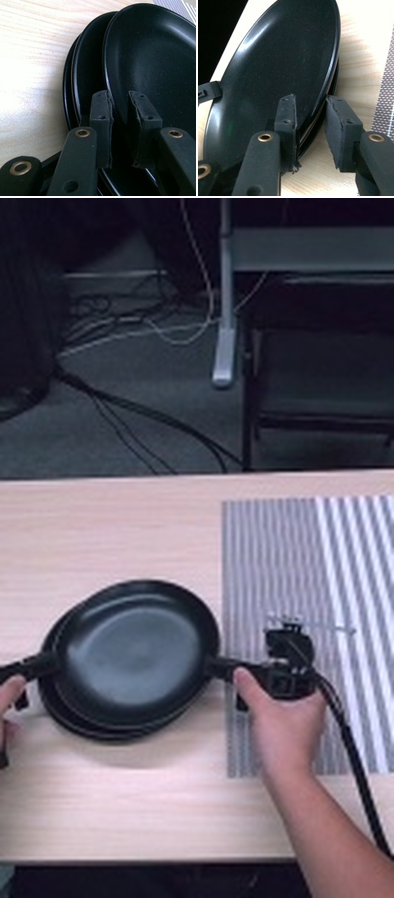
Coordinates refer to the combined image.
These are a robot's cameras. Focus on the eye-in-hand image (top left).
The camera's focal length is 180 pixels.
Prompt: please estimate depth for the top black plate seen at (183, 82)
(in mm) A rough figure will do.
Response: 200mm.

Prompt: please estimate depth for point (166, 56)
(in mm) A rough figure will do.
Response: 203mm.

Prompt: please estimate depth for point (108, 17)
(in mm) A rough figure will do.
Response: 180mm.

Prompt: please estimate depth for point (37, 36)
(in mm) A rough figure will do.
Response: 160mm.

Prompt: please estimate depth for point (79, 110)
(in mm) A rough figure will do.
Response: 103mm.

